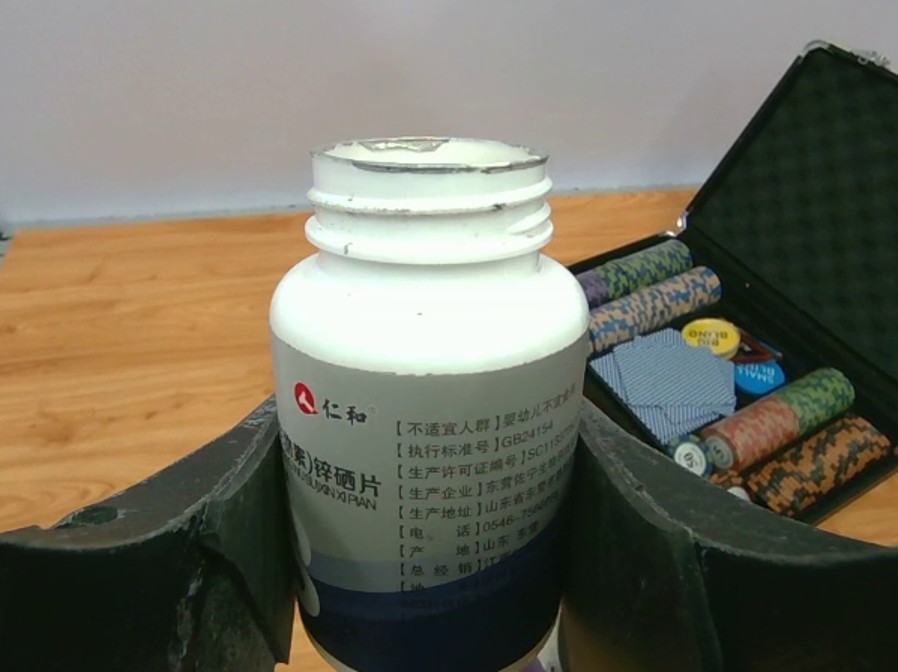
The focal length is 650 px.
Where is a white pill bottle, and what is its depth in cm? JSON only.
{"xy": [430, 312], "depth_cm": 8.3}
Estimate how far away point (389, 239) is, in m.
0.082
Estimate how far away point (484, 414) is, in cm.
8.5
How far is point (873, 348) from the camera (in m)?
0.545
